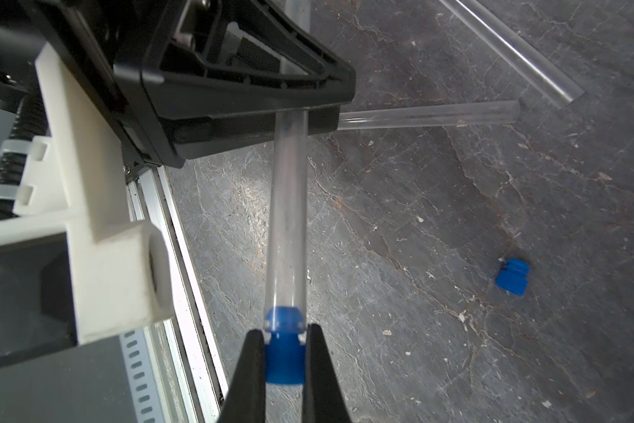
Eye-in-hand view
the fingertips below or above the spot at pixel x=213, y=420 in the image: Above
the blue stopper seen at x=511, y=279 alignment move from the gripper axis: Right 15.9 centimetres, down 4.6 centimetres
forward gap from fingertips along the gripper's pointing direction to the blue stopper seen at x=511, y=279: 8.4 centimetres
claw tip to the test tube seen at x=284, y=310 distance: 1.5 centimetres
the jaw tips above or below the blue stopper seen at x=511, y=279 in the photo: Below
